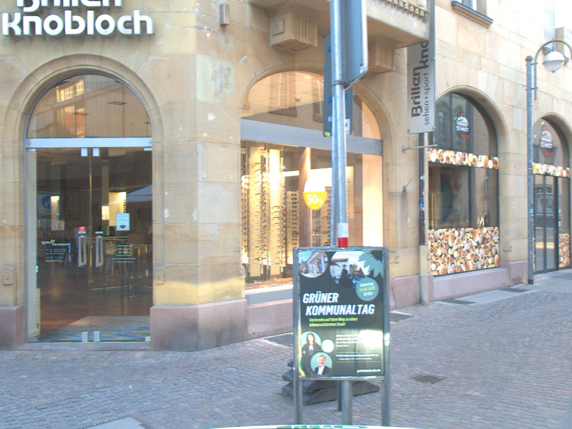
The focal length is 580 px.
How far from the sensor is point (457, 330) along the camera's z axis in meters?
7.50

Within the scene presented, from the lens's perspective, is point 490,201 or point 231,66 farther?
point 490,201

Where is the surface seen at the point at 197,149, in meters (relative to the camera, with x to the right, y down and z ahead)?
(-0.98, -0.69, 6.42)

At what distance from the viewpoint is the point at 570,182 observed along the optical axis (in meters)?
15.0

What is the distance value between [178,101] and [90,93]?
2.24m

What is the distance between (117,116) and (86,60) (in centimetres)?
337

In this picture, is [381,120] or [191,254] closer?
[191,254]

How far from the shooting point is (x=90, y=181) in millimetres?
24240

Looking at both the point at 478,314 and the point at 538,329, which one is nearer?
the point at 538,329

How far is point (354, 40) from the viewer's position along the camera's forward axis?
4.17m

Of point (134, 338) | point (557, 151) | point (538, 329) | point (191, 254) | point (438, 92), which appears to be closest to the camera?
point (191, 254)

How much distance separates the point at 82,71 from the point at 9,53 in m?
0.78

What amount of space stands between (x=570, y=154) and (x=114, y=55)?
12669mm

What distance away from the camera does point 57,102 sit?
28.3 feet

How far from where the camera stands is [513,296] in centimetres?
1051

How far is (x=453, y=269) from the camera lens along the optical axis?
1074 cm

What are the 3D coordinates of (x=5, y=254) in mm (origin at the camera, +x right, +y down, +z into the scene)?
(-3114, 421, 6452)

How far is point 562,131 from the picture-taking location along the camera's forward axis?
49.3 feet

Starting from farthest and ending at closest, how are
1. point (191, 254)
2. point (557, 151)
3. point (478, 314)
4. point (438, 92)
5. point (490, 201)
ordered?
point (557, 151), point (490, 201), point (438, 92), point (478, 314), point (191, 254)

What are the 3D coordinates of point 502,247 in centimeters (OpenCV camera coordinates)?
(456, 66, 1213)

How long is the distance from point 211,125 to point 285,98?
12.6 ft

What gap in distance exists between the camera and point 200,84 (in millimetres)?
6482

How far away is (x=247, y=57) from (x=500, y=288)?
735 centimetres
